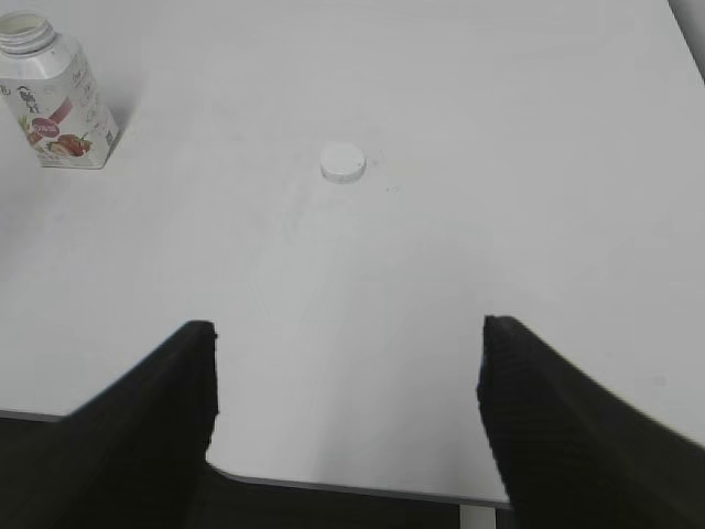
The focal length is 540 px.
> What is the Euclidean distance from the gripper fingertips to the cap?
34.6 centimeters.
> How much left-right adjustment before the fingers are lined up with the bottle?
From here, 21.2 centimeters left.
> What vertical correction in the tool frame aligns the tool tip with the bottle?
Approximately 0.8 centimeters up.
